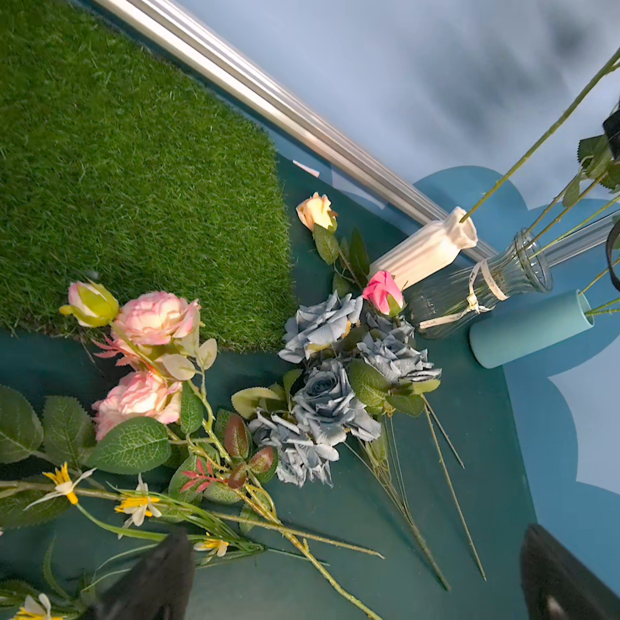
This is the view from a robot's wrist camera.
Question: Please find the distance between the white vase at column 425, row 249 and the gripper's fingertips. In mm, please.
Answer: about 396 millimetres

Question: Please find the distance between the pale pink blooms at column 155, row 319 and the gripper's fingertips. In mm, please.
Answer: about 225 millimetres

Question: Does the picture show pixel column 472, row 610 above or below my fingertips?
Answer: below

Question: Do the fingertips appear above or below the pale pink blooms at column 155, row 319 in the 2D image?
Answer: below

